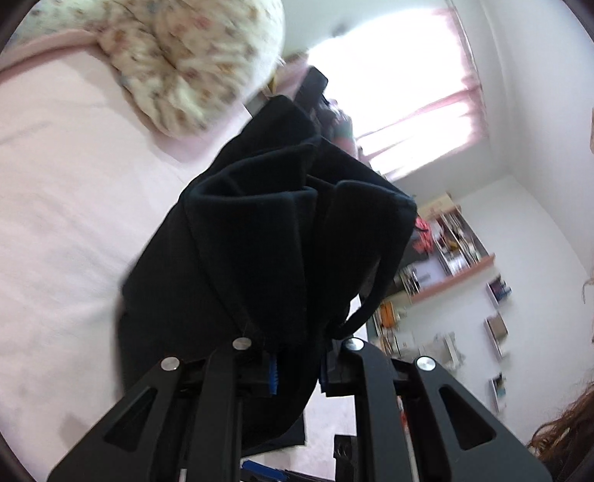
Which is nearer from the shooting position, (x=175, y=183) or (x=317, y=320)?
(x=317, y=320)

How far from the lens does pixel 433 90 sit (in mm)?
1725

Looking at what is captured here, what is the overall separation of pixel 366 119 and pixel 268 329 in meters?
2.415

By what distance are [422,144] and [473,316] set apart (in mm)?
1987

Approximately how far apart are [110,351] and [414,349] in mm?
2696

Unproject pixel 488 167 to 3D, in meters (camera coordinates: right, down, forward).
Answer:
(2.589, -1.003, 2.317)

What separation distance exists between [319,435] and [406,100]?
2550mm

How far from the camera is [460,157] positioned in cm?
229.1

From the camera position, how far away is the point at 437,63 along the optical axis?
1502 millimetres

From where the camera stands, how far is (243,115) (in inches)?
35.38

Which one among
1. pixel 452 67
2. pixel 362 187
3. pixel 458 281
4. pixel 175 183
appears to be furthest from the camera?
pixel 458 281

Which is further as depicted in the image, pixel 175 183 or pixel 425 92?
pixel 425 92

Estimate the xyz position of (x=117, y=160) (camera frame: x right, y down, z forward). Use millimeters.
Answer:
(-282, -126, 277)

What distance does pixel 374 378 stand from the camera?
61mm

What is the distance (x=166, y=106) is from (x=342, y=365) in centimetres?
41.8

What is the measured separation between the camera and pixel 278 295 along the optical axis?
0.261 ft

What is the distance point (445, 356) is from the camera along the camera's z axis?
1862mm

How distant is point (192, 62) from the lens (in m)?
0.282

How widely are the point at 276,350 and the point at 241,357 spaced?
0.047 ft

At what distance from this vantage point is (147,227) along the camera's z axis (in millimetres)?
303

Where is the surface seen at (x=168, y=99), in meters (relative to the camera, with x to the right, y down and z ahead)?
(-0.212, -0.232, 0.297)

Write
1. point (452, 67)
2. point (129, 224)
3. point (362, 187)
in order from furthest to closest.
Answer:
point (452, 67), point (129, 224), point (362, 187)

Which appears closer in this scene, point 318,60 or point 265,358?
point 265,358
